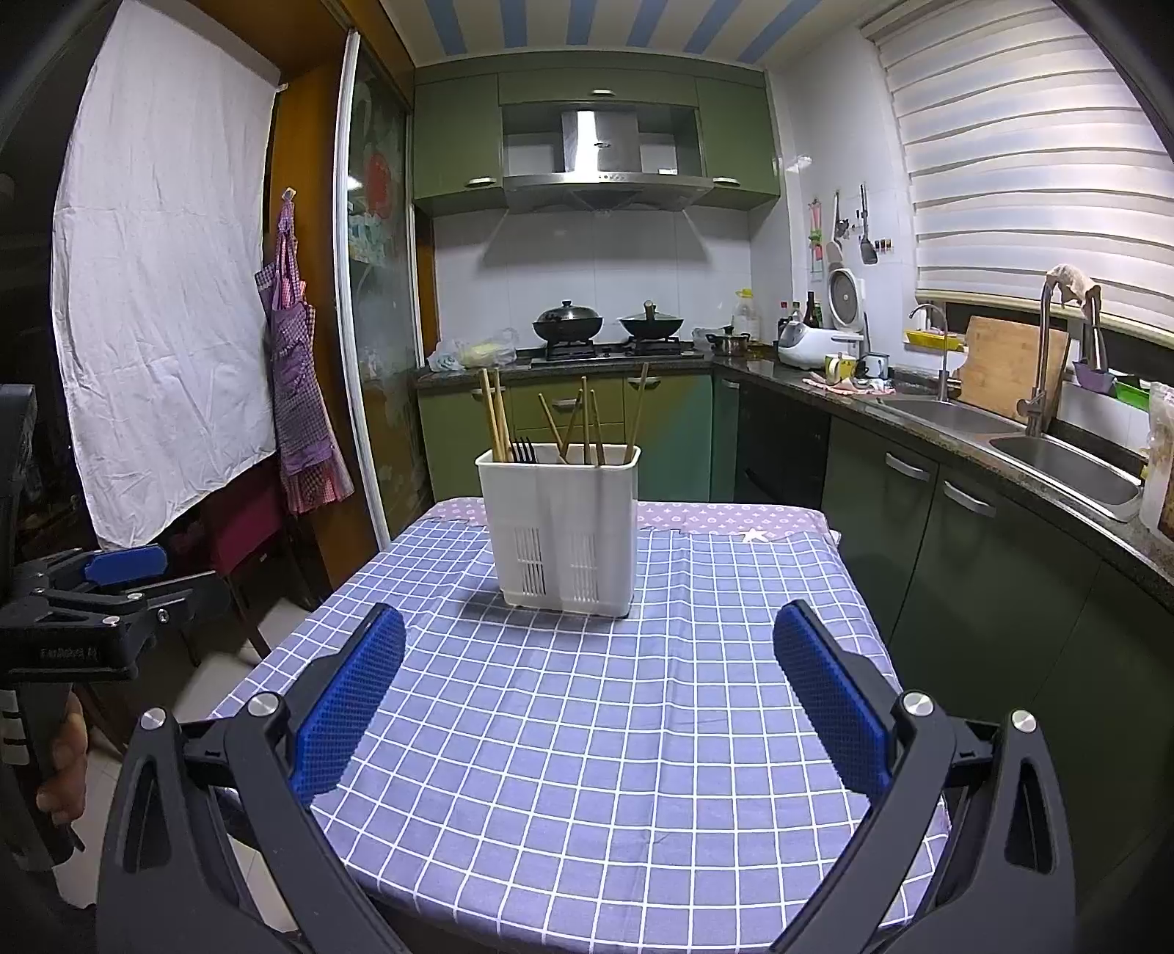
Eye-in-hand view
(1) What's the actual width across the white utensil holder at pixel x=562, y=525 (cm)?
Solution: 14.3 cm
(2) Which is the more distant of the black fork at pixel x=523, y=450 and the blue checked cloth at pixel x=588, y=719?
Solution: the black fork
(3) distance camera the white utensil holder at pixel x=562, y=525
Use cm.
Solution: 40.2 cm
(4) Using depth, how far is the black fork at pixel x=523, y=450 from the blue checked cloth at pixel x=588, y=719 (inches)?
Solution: 10.3 in
